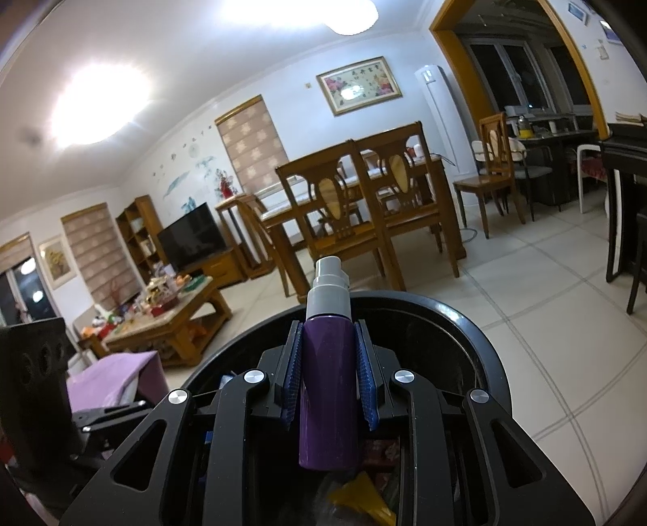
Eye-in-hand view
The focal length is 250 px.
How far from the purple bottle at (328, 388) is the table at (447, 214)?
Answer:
Approximately 1.70 m.
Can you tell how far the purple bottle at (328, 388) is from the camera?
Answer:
Approximately 0.10 m.
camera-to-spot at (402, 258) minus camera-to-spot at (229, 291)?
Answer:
Approximately -1.14 m.
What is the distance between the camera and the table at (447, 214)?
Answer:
Approximately 1.52 m.
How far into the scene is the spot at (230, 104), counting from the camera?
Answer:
Approximately 2.92 m.
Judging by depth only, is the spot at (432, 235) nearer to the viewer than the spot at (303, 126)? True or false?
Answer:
True.
